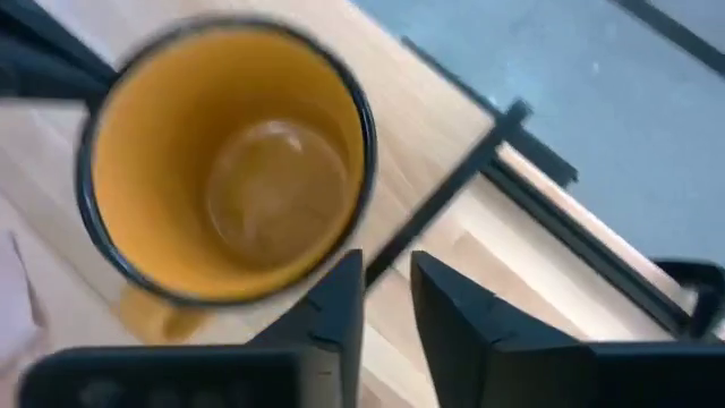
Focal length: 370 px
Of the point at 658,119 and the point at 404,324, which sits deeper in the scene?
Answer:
Ranking the point at 658,119 and the point at 404,324 by depth, the farther comes out as the point at 658,119.
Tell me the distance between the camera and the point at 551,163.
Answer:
The estimated depth of the point at 551,163 from the camera is 710 mm.
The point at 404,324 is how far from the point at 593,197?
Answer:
The distance of the point at 593,197 from the point at 404,324 is about 1104 mm.
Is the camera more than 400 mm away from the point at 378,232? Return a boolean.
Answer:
False
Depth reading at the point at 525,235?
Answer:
In camera coordinates, the point at 525,235 has a depth of 366 mm.
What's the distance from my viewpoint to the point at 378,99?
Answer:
Looking through the camera, the point at 378,99 is about 234 mm away.
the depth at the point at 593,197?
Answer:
The image puts the point at 593,197 at a depth of 1191 mm.
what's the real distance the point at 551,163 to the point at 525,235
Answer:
The vector from the point at 551,163 to the point at 525,235 has a length of 413 mm.
